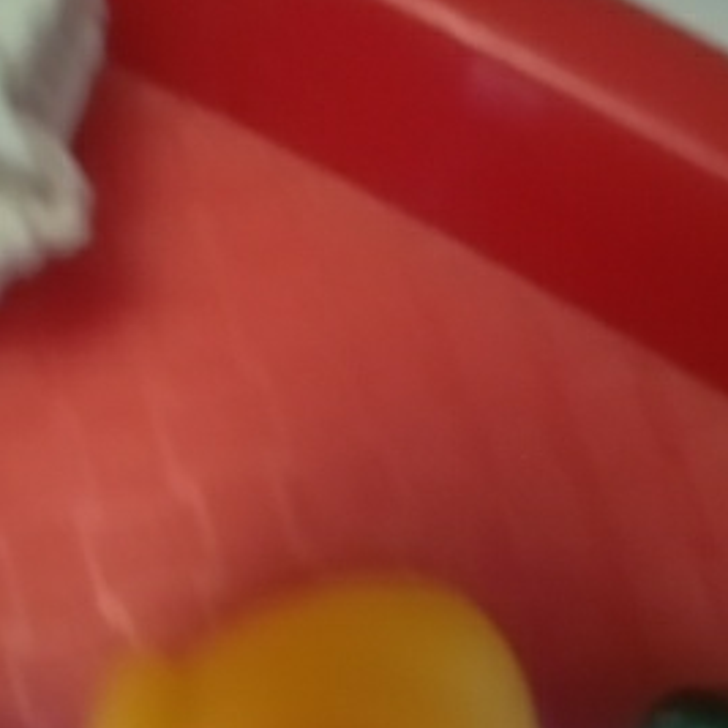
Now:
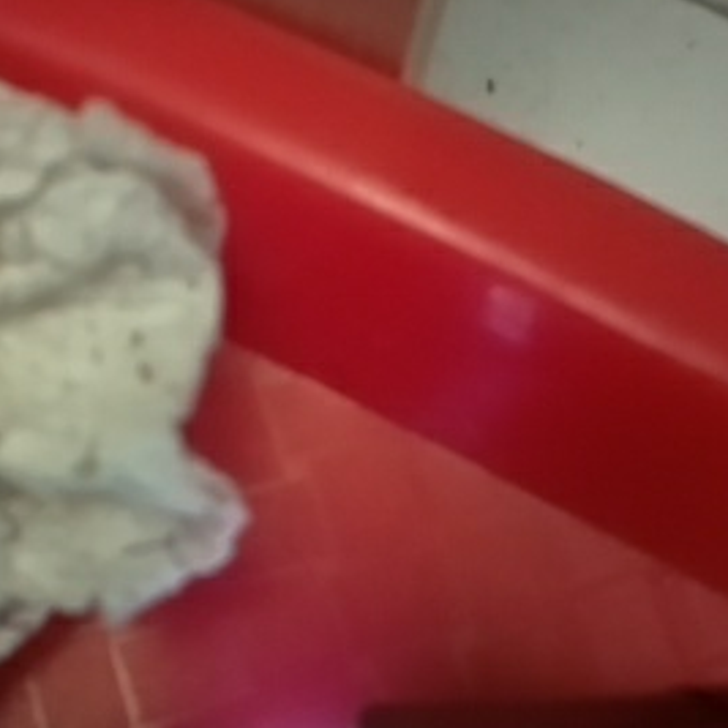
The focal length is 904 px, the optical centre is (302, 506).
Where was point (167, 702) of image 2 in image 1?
[59, 404]
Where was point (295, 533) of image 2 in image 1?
[177, 262]
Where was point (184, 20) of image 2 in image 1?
out of view
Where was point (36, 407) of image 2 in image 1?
out of view
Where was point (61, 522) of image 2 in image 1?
out of view
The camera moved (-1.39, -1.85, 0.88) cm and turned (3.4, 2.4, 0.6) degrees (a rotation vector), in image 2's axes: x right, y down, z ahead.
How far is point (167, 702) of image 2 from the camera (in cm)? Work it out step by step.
Same point in image 1: (59, 404)
Lens distortion: small
Corrected for the turn = (59, 404) rotated by (-3.4, -2.4, -0.6) degrees = (18, 460)
Parallax in y = 460 - 702 = -242 px
Pixels from centre = 460 - 506 = -46 px
Depth = (focal length * move down - pixels from centre * move ahead) / parallax = (904 * (-1.85) - (-46) * 0.88) / (-242) = (-1672.4 - (-40.48)) / (-242) = -1631.92 / (-242) = 6.7 cm
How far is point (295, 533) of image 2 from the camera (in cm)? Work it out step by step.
Same point in image 1: (177, 262)
Lens distortion: small
Corrected for the turn = (177, 262) rotated by (-3.4, -2.4, -0.6) degrees = (138, 319)
Parallax in y = 319 - 533 = -214 px
Pixels from centre = 319 - 506 = -187 px
Depth = (focal length * move down - pixels from centre * move ahead) / parallax = (904 * (-1.85) - (-187) * 0.88) / (-214) = (-1672.4 - (-164.56)) / (-214) = -1507.84 / (-214) = 7.0 cm
